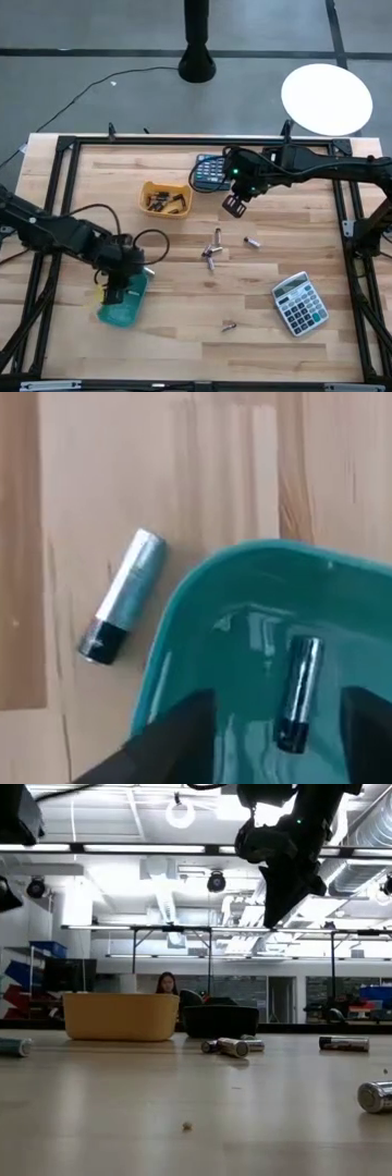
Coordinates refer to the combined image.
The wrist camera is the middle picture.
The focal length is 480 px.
Give me the depth of the silvery battery at (122,617).
Answer:
170 mm
Please work out how wide the silvery battery at (122,617) is.
Answer:
13 mm
Length of the silvery battery at (122,617)?
Answer:
50 mm
